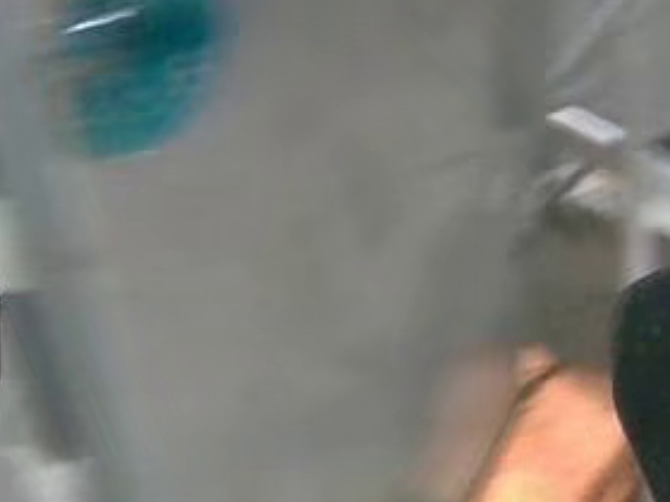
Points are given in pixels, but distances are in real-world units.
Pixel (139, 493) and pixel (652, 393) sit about two hundred ninety-seven millimetres from each other.
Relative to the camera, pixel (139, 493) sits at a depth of three hundred sixty-three millimetres.
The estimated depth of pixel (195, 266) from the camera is three hundred forty-eight millimetres.
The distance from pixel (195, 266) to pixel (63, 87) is ninety-eight millimetres.
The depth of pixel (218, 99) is three hundred twenty-nine millimetres.
